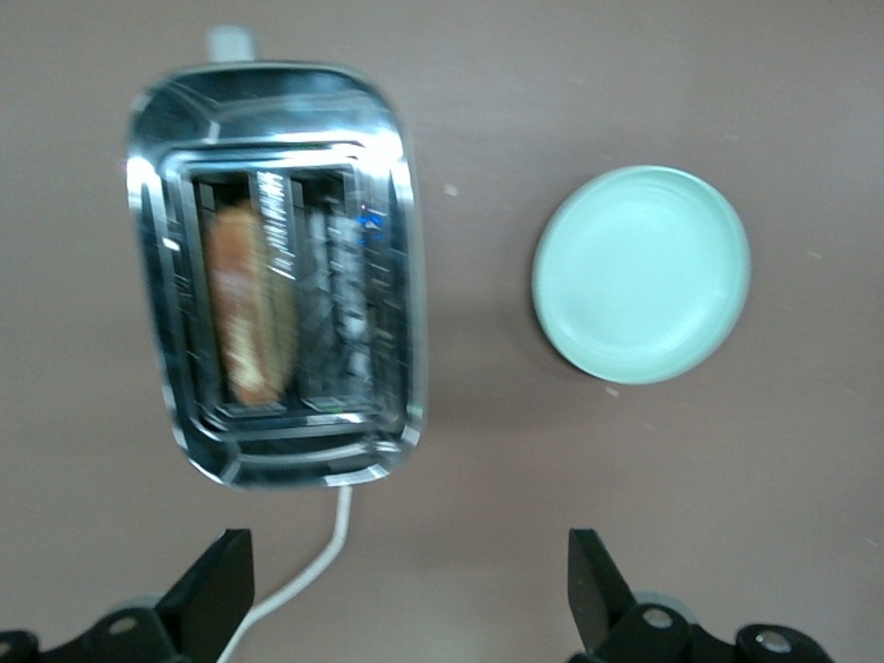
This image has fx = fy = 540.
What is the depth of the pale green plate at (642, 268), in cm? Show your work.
Actual span ~ 20.0 cm
Edge pixels: (641, 166), (641, 383)
Span in the image = 383 - 166 = 217 px
Depth = focal length * actual span / span in the image = 540 * 20.0 / 217 = 49.8 cm
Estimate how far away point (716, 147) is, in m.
0.489
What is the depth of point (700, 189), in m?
0.475
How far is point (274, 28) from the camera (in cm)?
43.2
